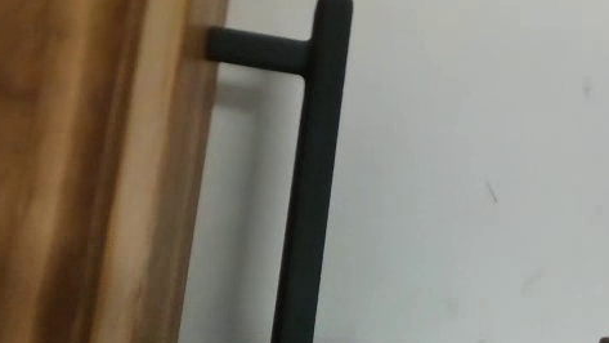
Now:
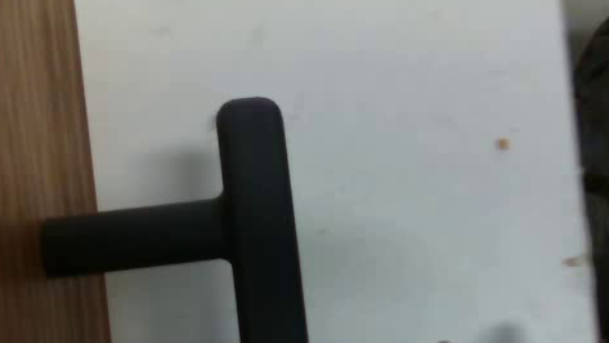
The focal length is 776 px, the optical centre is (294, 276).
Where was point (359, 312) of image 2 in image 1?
out of view
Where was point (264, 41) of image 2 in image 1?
out of view
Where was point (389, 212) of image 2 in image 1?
out of view
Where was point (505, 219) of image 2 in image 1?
out of view
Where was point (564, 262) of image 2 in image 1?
out of view
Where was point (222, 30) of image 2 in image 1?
out of view
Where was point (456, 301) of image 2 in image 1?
out of view
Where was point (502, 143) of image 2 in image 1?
out of view
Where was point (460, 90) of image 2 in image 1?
out of view
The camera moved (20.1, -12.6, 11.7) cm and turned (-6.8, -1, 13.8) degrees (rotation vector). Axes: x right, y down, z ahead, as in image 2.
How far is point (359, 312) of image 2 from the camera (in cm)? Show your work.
Same point in image 1: out of view, so can't triangulate
Depth: about 22.5 cm
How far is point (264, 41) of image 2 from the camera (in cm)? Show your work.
Same point in image 1: out of view, so can't triangulate
Depth: about 23.0 cm
